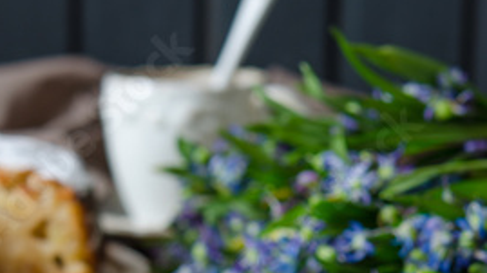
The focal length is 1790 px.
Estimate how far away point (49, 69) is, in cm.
111.0
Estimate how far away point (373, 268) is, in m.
0.72
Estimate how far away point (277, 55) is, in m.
1.30
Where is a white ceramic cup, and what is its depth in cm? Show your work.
Pixel: (160, 129)
Edge pixels: (118, 196), (245, 67)
Size in the image = √((245 − 118)² + (196 − 67)²) = 181 px
Actual size ≈ 9.7 cm
Distance = focal length × actual size ÷ size in the image = 1790 × 9.7 ÷ 181 = 95.9 cm
